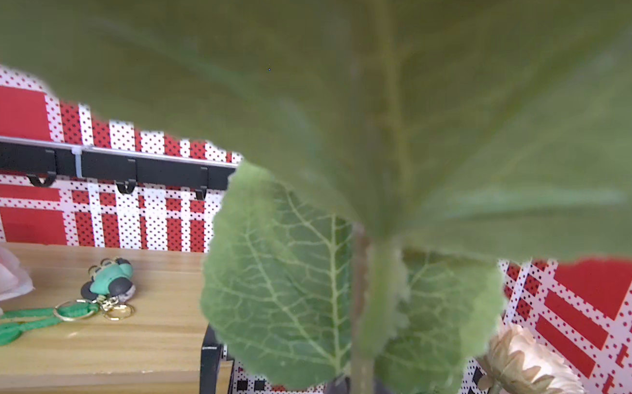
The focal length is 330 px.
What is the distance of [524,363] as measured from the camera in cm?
21.0

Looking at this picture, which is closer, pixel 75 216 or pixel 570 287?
pixel 570 287

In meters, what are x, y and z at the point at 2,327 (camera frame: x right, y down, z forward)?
(-0.251, 0.100, 0.293)

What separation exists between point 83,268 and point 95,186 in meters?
0.12

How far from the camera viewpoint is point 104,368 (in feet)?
0.90

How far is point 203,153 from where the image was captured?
0.47 metres

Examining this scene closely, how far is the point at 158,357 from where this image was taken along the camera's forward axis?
286mm

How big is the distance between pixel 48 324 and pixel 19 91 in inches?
10.64

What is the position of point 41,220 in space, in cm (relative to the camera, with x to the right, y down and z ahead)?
(-35.9, 3.1, 47.8)

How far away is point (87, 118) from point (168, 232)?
16.6 cm

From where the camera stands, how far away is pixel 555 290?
306 mm

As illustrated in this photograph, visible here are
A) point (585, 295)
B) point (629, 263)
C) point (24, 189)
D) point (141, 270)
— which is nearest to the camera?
point (629, 263)

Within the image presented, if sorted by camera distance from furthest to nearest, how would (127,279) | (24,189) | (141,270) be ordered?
(24,189) → (141,270) → (127,279)

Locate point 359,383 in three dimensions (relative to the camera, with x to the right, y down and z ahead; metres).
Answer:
(0.011, 0.042, 0.076)

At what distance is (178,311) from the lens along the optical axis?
342 mm

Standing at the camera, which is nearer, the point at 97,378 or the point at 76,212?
the point at 97,378

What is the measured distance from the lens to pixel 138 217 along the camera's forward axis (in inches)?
19.36

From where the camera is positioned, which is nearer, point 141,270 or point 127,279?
point 127,279

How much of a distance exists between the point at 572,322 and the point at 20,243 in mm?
623

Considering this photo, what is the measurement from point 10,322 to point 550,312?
0.50m

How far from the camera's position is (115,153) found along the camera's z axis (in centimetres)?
42.7

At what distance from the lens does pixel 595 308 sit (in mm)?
263

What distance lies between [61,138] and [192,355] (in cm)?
32.3
